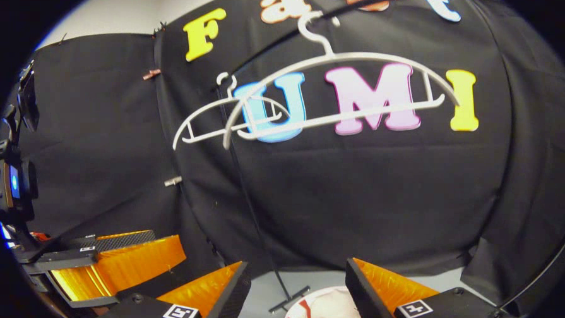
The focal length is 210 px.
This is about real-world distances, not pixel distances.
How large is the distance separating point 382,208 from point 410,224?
0.18 metres

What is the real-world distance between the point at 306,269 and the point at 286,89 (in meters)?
1.19

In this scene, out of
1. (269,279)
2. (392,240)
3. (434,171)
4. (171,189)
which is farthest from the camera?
(269,279)

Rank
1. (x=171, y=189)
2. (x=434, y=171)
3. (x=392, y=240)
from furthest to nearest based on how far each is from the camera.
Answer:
(x=171, y=189) → (x=392, y=240) → (x=434, y=171)

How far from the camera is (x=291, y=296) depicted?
95.6 centimetres

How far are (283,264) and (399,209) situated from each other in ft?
2.77

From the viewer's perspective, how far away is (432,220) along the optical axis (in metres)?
0.71

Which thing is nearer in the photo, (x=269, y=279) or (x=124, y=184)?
(x=124, y=184)

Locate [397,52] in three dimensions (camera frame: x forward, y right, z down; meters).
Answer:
(0.580, 0.431, -0.482)

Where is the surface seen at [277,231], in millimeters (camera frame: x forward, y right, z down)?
(1021, -30, 438)

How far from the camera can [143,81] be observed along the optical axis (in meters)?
0.84

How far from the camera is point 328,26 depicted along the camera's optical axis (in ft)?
2.08

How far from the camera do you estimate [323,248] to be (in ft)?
3.09

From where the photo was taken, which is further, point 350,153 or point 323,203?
point 323,203

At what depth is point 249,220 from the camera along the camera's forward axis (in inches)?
45.75

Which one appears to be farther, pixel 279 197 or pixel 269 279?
pixel 269 279

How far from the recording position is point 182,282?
104.9 cm

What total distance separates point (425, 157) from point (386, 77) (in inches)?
15.19

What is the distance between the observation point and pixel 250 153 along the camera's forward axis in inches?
35.63

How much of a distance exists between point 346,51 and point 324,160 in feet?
1.70

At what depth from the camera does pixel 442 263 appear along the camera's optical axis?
73.8 cm

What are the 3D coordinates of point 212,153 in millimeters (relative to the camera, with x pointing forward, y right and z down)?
(993, -361, -33)

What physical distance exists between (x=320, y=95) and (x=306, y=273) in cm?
121.1
